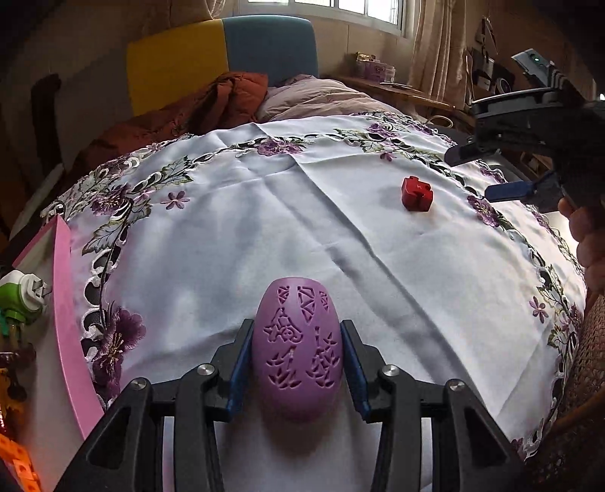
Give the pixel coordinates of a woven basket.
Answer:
(578,397)

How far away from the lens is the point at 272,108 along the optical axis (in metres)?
0.512

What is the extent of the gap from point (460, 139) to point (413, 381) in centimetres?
62.8

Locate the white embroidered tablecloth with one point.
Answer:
(264, 234)

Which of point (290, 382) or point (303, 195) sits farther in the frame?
point (303, 195)

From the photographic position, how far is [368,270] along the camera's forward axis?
6.04 inches

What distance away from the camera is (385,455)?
0.042 meters

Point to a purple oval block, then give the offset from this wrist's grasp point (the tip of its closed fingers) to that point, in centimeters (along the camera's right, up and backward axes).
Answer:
[297, 352], offset (0.0, -0.1, 4.0)

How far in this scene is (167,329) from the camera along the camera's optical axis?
11.9 centimetres

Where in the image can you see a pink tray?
(66, 302)

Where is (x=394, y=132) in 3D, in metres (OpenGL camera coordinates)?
(0.180, 0.244, -0.355)

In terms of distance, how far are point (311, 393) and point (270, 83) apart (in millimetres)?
970

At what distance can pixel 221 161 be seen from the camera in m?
0.250

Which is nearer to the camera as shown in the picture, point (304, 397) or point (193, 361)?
point (304, 397)

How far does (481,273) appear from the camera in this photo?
15.4 centimetres

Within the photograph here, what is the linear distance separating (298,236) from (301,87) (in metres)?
0.613

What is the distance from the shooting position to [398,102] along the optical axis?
703 millimetres

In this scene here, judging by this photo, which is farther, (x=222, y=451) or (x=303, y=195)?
(x=303, y=195)

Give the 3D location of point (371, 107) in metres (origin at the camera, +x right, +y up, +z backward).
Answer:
(0.195, 0.409, -0.485)

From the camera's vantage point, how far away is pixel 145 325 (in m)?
0.119

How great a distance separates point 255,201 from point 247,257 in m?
0.066
